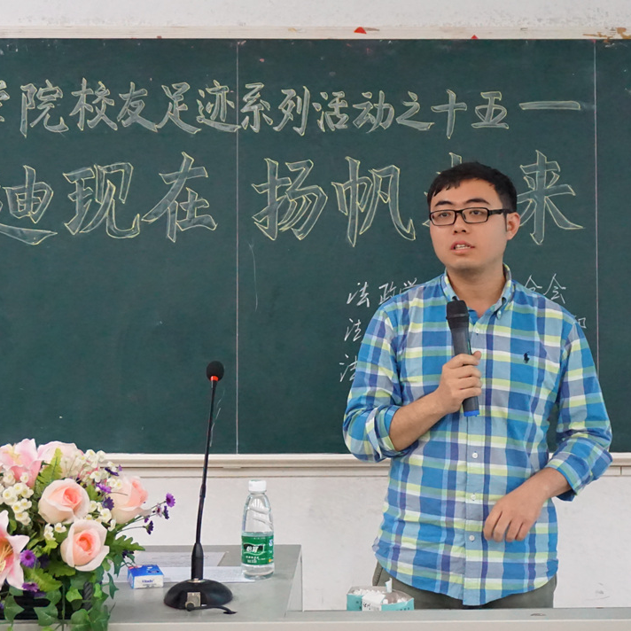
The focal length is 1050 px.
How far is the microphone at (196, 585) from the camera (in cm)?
172.5
